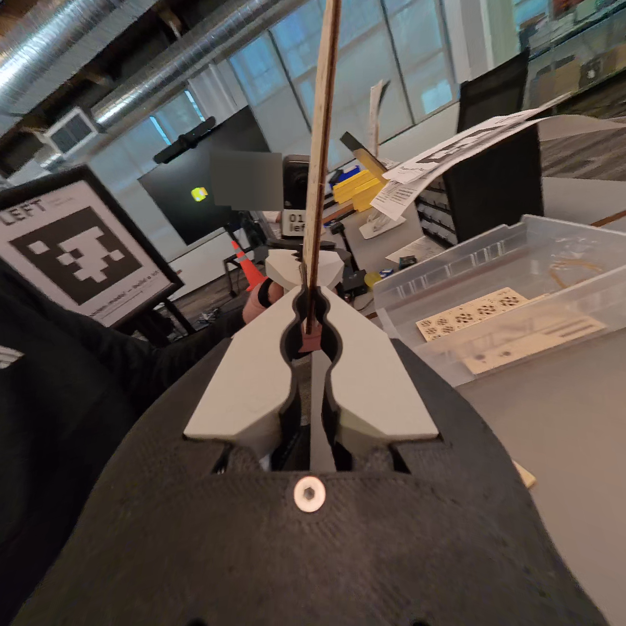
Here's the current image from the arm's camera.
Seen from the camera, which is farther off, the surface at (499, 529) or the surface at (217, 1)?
the surface at (217, 1)
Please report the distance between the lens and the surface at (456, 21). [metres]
3.62 meters
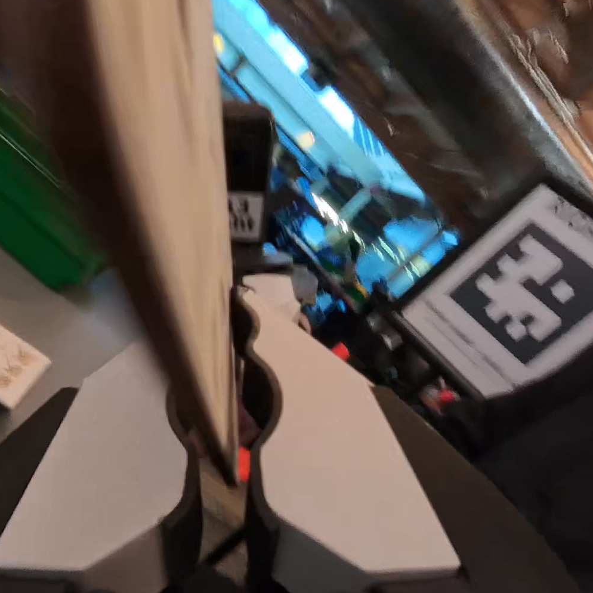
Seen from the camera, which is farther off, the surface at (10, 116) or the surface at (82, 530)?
the surface at (10, 116)
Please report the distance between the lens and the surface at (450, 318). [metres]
0.77 meters
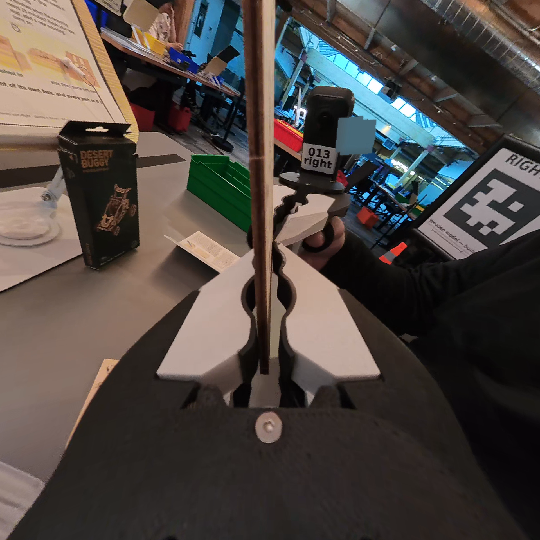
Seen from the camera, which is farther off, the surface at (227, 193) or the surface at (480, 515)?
the surface at (227, 193)
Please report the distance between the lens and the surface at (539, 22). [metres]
2.70 meters
